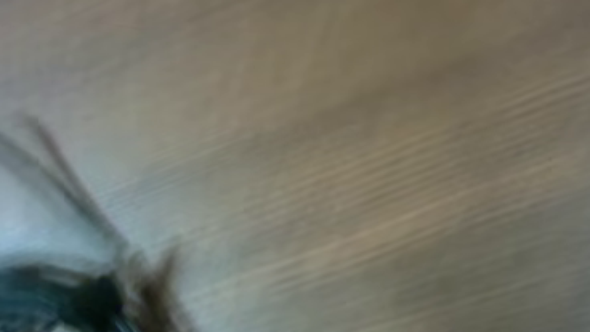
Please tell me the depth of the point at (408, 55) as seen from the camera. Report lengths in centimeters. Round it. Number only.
19
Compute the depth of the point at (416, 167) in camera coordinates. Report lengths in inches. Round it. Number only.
7
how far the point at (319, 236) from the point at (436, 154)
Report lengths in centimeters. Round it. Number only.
5
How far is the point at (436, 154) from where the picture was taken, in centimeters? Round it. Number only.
18
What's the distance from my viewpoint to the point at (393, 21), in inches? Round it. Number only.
8
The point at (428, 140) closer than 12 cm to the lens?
no
